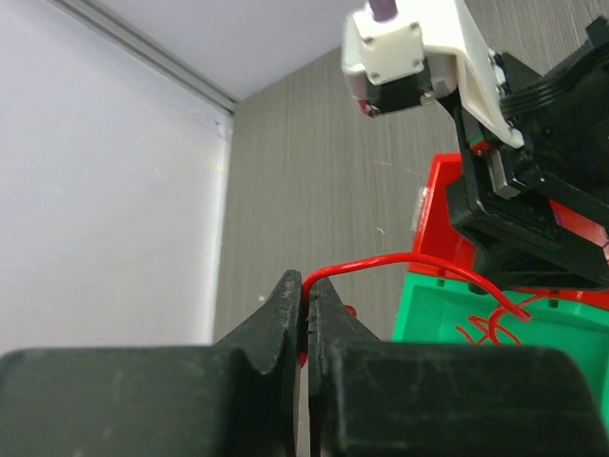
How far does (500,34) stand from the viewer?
18.93 inches

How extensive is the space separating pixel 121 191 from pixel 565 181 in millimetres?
596

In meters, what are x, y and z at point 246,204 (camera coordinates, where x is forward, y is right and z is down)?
(0.693, -0.096, -0.041)

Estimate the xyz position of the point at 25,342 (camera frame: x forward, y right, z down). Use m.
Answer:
(0.484, -0.330, 0.134)

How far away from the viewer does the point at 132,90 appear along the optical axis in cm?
67.3

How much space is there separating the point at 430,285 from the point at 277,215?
12.61 inches

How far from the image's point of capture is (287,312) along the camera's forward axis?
0.338 ft

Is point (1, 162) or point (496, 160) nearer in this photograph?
point (496, 160)

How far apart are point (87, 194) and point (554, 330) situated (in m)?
0.59

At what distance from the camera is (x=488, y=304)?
370 mm

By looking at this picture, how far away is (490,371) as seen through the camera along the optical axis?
3.3 centimetres

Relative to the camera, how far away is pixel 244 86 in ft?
2.57

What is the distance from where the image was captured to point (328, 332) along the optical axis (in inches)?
3.52

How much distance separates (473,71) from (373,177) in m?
0.40

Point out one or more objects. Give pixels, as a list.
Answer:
- red cable (401, 257)

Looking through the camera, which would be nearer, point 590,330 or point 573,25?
point 590,330

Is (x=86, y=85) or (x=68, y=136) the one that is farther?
(x=86, y=85)

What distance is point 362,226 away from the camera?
1.732 feet
